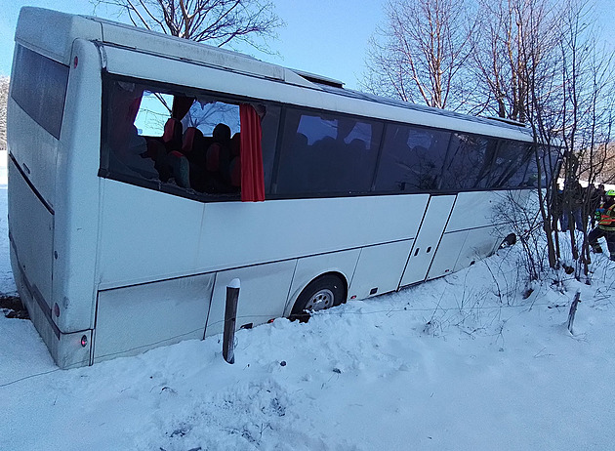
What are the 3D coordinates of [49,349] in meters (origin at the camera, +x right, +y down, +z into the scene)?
(-2.30, 1.11, 3.18)

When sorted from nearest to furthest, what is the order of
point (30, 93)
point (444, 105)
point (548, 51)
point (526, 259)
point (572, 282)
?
point (30, 93) < point (572, 282) < point (526, 259) < point (548, 51) < point (444, 105)

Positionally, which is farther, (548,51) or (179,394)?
(548,51)

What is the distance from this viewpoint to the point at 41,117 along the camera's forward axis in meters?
3.12

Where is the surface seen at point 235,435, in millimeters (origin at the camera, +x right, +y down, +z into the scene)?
(-532, 1561, 2645)

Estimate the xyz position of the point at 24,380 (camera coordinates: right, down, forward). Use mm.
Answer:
(-2254, 1234, 2842)

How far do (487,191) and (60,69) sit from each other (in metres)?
6.69

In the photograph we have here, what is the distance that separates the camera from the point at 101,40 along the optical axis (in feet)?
8.71

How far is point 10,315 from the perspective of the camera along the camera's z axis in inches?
147

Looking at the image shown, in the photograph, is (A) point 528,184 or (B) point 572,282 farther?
(A) point 528,184

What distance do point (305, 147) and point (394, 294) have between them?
11.5 ft

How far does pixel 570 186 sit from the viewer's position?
611 cm

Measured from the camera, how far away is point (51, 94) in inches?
116

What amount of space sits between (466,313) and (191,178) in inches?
165

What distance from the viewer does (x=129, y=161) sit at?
9.40 feet

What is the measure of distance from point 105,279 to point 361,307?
326 centimetres

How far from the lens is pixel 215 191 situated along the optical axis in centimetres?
344

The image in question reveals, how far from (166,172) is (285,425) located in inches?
94.7

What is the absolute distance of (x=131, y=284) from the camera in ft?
10.1

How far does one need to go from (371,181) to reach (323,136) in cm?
103

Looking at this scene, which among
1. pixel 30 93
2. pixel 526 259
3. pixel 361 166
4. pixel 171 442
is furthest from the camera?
pixel 526 259

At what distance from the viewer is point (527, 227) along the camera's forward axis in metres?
7.29
